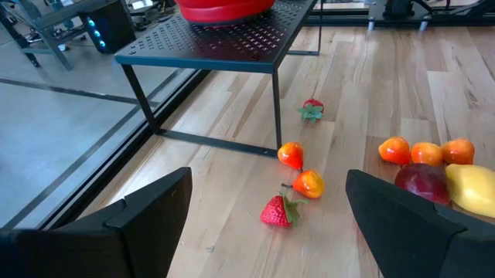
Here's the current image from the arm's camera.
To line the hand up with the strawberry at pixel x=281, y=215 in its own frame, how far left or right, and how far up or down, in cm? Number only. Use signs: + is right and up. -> 2.2, -10.2
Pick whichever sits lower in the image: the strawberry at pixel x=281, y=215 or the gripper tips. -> the strawberry at pixel x=281, y=215
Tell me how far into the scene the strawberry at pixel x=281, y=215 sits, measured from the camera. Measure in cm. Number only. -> 25.2
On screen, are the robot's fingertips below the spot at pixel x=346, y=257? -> no
